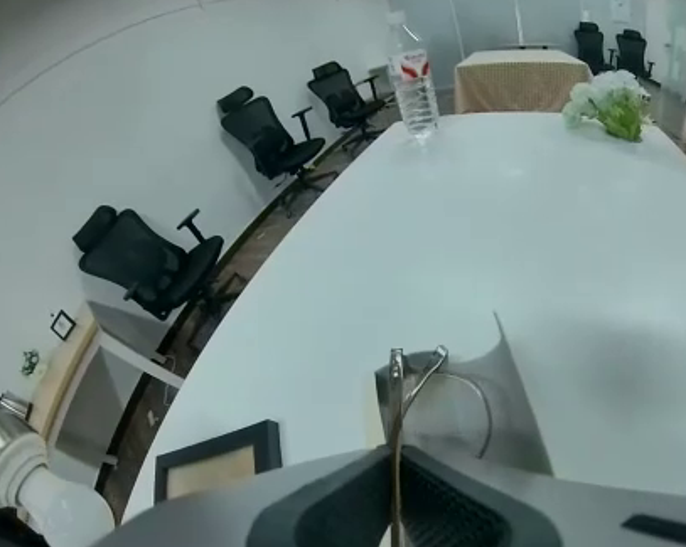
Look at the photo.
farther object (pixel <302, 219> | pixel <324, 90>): pixel <324, 90>
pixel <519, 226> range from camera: 8.6 inches
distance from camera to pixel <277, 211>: 105.7 inches
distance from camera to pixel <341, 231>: 13.1 inches
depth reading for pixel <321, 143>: 87.3 inches
